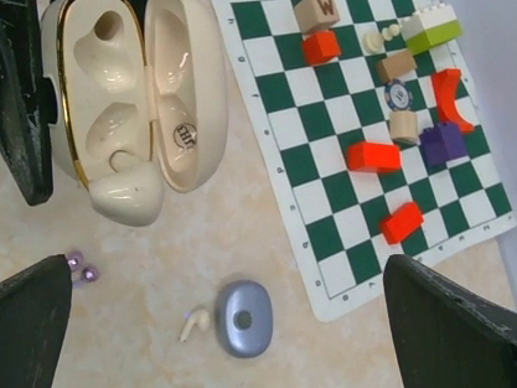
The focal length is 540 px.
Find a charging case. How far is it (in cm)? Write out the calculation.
Position in the image: (141, 87)
Edges: (128, 3), (147, 224)
Apparent size = √((147 − 128)² + (224 − 3)²) = 222 px
Real size ≈ 5.6 cm
Depth = focal length × real size / apparent size = 540 × 5.6 / 222 = 13.6 cm
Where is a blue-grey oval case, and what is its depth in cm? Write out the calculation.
Position in the image: (243, 301)
Edges: (243, 280), (243, 357)
Apparent size = 357 − 280 = 77 px
Real size ≈ 6.1 cm
Depth = focal length × real size / apparent size = 540 × 6.1 / 77 = 42.8 cm
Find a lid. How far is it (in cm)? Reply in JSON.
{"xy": [181, 35], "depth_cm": 13.5}
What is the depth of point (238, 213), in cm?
47.9
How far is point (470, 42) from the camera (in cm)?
66.0
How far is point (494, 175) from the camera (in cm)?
65.1
